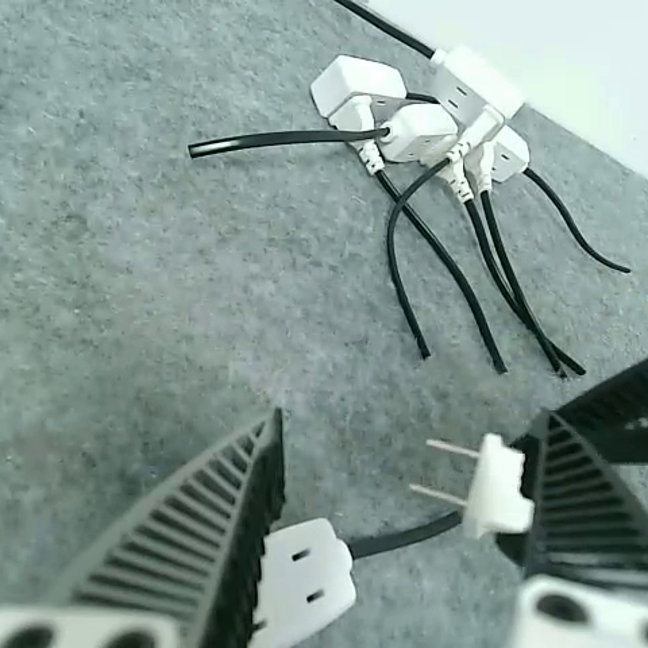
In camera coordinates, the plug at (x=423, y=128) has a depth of 340 millimeters.
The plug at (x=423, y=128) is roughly 32 millimeters across.
